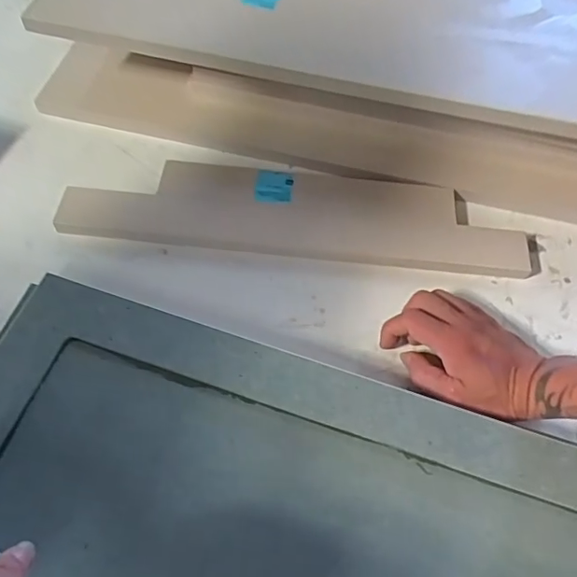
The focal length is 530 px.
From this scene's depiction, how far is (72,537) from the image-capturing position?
371 millimetres

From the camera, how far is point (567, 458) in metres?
0.41

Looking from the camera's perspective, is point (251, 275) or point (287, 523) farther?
point (251, 275)

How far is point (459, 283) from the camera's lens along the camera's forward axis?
540mm

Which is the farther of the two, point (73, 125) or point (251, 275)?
point (73, 125)

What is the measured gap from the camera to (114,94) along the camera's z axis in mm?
603

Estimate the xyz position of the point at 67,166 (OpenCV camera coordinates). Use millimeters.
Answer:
(-244, -135, 583)

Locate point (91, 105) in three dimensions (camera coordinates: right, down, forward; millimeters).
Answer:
(-222, -207, 596)

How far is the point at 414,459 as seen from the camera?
41.1cm

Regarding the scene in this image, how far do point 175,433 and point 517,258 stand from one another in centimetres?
38.2

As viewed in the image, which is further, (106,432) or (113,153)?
(113,153)

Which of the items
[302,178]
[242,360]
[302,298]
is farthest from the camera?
[302,178]

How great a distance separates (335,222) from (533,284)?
21.6 cm

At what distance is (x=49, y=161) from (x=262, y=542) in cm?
45.1

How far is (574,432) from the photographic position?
1.548 feet

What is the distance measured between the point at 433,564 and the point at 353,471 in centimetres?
8.3

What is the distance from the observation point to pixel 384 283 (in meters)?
0.54

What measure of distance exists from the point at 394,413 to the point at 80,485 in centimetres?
24.6

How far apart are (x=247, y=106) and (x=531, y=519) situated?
19.63 inches

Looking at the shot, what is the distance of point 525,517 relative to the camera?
0.40 metres

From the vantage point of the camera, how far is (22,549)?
315mm

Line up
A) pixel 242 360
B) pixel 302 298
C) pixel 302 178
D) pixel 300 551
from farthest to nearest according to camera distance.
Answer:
pixel 302 178, pixel 302 298, pixel 242 360, pixel 300 551

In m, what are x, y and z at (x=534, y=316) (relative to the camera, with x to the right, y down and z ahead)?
(0.247, 0.029, 0.530)
